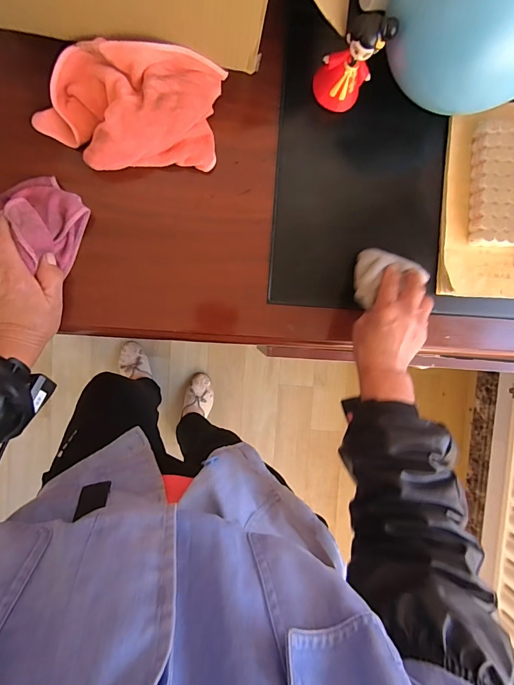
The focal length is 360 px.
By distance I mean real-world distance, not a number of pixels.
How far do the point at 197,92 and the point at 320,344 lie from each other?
344 mm

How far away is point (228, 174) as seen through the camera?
45.0 centimetres

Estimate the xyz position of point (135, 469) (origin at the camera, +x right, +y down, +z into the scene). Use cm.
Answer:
(-13.6, 14.2, 40.7)

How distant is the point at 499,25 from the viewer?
33.9 cm

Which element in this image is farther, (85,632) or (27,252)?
(27,252)

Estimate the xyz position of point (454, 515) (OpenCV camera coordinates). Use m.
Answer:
(0.180, 0.159, 0.335)

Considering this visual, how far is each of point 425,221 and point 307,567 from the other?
1.477ft

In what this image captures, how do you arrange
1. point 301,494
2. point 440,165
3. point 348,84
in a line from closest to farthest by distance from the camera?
point 348,84 → point 440,165 → point 301,494

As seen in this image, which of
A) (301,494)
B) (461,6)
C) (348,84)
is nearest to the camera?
(461,6)

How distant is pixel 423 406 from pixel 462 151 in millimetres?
1051

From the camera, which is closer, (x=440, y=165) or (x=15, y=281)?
(x=15, y=281)

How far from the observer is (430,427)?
14.44 inches

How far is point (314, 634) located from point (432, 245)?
469mm

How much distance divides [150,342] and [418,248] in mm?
891

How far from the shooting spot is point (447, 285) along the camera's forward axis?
486 mm

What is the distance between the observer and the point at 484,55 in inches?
14.12

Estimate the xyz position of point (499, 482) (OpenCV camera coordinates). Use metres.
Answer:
(0.827, 0.476, 1.247)

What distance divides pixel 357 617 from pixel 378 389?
0.233 metres

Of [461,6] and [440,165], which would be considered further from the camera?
[440,165]

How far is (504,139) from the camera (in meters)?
0.467

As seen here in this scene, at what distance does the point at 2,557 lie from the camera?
0.747 ft

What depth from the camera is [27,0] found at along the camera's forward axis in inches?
13.59

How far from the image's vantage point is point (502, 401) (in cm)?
127.1
